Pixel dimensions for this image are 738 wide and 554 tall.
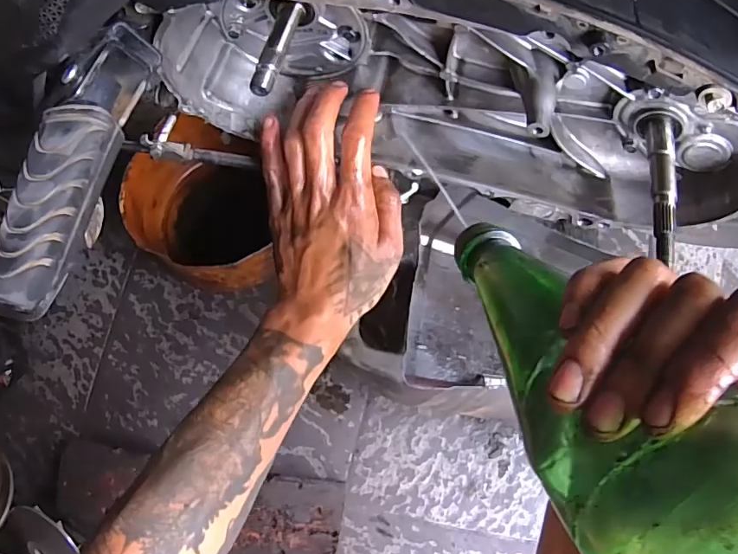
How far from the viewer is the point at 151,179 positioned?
54.4 cm

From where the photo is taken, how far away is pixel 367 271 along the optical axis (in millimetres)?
336

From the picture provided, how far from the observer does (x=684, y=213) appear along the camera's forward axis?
355 millimetres

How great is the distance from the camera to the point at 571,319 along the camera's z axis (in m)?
0.16

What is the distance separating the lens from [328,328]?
0.33 metres

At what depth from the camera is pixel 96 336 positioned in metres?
0.54

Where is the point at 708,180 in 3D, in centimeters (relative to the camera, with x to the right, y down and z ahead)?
(25.3, -7.7, 33.6)

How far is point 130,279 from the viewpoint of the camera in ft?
1.87

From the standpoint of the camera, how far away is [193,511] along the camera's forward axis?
0.25 meters

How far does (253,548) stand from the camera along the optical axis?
448mm
